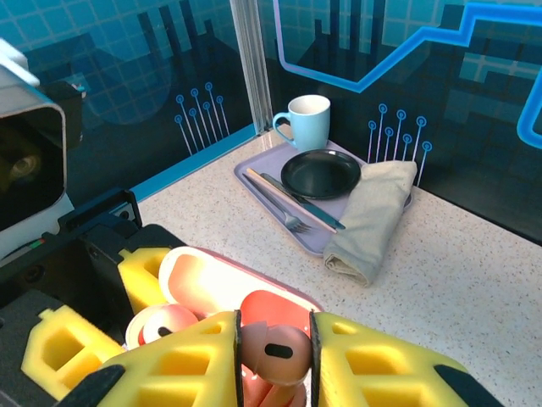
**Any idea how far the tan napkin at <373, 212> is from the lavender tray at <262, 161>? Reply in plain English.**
The 3D distance between the tan napkin at <373, 212> and the lavender tray at <262, 161> comes to 27.6 cm.

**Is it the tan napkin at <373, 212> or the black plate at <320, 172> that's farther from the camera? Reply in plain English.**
Between the tan napkin at <373, 212> and the black plate at <320, 172>, the one lying at greater depth is the black plate.

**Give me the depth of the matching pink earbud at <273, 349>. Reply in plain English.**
The z-distance from the camera to the matching pink earbud at <273, 349> is 8.2 cm.

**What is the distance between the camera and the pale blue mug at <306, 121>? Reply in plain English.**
The estimated depth of the pale blue mug at <306, 121> from the camera is 64.4 cm.

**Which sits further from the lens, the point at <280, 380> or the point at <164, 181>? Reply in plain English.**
Comparing the point at <280, 380> and the point at <164, 181>, the more distant object is the point at <164, 181>.

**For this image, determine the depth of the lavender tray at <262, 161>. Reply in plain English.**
The distance from the camera to the lavender tray at <262, 161> is 71.1 cm.

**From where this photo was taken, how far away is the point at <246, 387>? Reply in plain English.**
The estimated depth of the point at <246, 387> from the camera is 9.1 cm.

